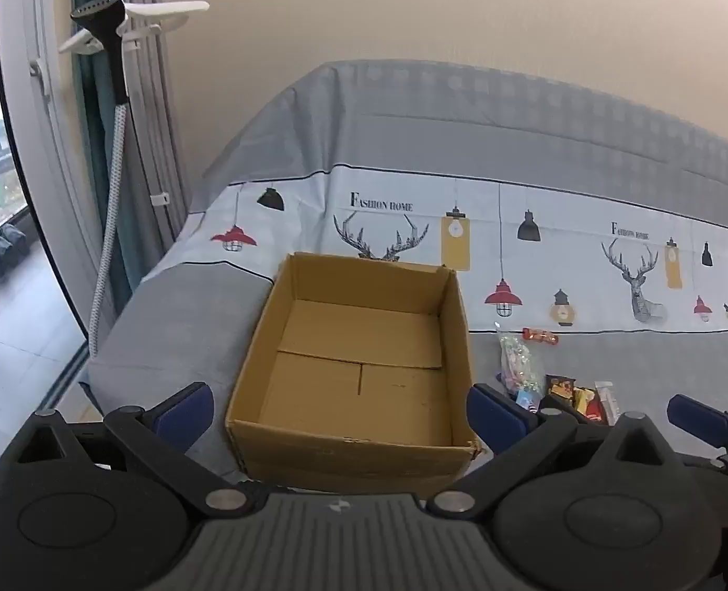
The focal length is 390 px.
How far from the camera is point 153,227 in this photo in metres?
0.928

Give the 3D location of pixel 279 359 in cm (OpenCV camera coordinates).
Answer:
(-13.4, 10.2, 60.2)

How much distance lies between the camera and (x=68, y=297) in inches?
36.80

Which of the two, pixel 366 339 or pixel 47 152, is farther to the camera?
pixel 47 152

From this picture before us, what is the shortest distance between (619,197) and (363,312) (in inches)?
26.91

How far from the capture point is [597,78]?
0.767 m

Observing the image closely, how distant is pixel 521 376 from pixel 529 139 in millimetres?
520

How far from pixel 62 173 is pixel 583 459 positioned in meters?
1.240

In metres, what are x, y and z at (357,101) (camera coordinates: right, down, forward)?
(-0.010, -0.424, 0.771)

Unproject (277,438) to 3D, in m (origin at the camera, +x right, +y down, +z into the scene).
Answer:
(-0.096, 0.161, 0.408)

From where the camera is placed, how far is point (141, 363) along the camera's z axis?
0.407 m

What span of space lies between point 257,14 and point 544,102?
2.498 feet

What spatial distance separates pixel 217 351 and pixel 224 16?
927 millimetres

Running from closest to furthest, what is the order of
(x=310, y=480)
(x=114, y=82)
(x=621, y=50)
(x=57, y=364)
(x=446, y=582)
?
(x=446, y=582), (x=310, y=480), (x=114, y=82), (x=621, y=50), (x=57, y=364)

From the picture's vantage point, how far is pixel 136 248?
93.7 centimetres

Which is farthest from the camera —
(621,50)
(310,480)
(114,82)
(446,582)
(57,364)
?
(57,364)

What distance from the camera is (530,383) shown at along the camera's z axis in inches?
23.76

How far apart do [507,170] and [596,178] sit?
237mm

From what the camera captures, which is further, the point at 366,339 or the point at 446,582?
the point at 366,339

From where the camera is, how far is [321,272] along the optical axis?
0.678 m

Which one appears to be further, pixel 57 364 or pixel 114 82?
pixel 57 364

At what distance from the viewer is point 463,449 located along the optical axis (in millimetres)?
390

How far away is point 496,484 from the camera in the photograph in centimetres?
6.6
